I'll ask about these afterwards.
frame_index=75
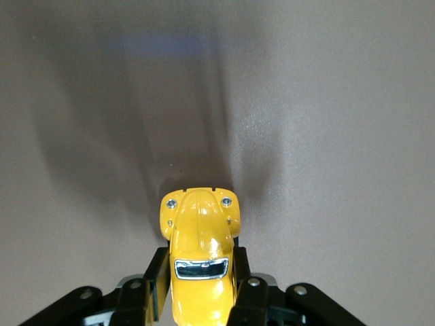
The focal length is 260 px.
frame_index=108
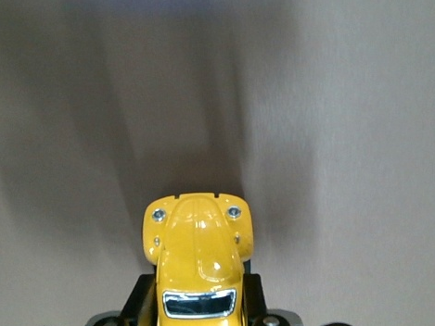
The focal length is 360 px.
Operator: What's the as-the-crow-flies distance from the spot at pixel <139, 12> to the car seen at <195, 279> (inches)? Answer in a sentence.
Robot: It's about 4.1 inches.
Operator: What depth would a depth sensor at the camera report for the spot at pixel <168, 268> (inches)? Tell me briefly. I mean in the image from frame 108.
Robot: Maybe 5.4 inches.
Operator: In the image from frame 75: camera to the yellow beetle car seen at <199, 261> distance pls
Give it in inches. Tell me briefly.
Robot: 5.3 inches, roughly.
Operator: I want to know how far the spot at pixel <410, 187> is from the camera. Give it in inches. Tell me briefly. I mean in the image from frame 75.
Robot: 6.3 inches from the camera.
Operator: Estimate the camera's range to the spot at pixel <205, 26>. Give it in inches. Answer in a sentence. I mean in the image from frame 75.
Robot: I'd say 5.2 inches.
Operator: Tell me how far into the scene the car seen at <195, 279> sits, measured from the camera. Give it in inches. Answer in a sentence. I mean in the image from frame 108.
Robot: I'd estimate 5.3 inches.
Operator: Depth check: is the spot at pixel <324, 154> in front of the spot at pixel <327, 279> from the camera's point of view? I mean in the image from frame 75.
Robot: Yes
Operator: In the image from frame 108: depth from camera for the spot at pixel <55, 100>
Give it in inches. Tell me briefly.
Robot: Around 5.9 inches.
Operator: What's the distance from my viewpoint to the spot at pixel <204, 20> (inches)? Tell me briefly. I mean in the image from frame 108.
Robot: Close to 5.5 inches.
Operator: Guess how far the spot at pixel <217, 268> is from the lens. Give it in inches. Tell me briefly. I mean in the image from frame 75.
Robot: Close to 5.4 inches.
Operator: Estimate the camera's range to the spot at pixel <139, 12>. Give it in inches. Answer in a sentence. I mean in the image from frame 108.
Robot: Its depth is about 5.5 inches.
